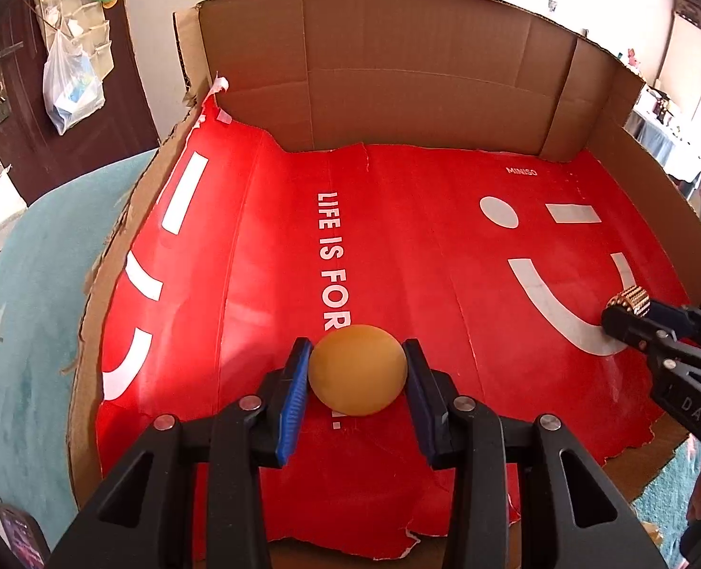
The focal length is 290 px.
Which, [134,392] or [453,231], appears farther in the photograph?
[453,231]

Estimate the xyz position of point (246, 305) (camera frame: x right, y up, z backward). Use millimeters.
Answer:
(-48, -10, -130)

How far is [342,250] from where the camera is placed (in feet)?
0.530

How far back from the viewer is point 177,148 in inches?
4.76

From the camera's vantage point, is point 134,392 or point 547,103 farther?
point 547,103

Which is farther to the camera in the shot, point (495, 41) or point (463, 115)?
point (463, 115)

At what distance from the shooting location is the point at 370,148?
21.3 centimetres

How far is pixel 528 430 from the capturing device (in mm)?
63

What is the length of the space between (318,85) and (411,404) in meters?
0.200

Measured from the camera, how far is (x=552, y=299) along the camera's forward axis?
144mm

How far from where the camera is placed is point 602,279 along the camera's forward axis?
0.156 meters

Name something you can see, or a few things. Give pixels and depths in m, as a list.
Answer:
- box (406, 66): 0.160 m
- ball (358, 370): 0.103 m
- red sheet (406, 235): 0.166 m

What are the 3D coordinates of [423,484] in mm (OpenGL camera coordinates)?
(29, -82, -97)

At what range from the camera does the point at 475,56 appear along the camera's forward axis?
0.149 metres

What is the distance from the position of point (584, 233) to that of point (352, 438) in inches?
9.01

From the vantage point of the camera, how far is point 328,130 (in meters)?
0.202

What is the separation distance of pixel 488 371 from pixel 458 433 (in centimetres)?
6.7

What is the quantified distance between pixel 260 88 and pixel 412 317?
0.181 meters
